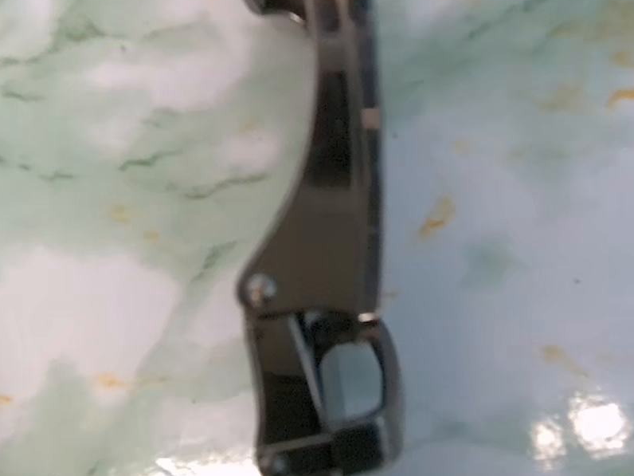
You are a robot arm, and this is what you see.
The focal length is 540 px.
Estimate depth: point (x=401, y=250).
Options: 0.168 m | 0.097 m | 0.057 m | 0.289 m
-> 0.097 m
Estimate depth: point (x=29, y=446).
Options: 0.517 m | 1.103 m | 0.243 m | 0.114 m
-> 0.114 m
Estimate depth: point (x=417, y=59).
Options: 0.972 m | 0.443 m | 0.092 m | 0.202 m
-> 0.092 m
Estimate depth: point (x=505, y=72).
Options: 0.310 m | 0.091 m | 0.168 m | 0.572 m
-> 0.091 m
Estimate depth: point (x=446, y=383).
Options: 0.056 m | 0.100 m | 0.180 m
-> 0.100 m
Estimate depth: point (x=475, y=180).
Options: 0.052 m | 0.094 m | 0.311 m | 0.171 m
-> 0.094 m
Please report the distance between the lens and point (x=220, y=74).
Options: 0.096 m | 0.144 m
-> 0.096 m
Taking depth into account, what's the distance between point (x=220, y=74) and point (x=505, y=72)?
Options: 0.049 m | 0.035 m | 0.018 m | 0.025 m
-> 0.049 m
